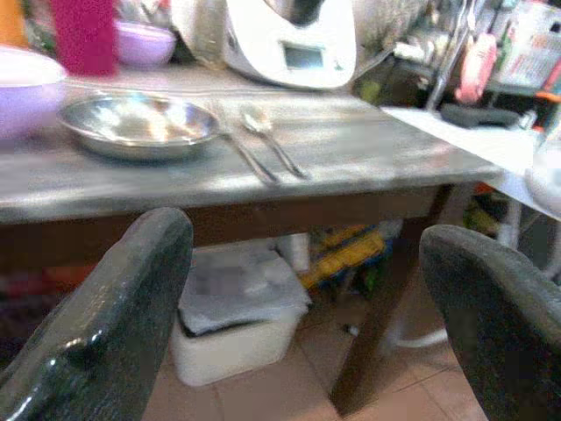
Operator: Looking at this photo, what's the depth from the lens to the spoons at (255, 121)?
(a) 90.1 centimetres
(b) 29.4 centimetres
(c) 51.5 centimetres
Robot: c
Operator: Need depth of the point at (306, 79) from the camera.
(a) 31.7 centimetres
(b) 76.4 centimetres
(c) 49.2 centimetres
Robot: b
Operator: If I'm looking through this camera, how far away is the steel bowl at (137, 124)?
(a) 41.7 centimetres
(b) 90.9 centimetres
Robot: a
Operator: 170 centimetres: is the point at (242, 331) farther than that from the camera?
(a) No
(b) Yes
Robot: a
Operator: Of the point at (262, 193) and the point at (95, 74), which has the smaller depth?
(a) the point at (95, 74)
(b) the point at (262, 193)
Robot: b
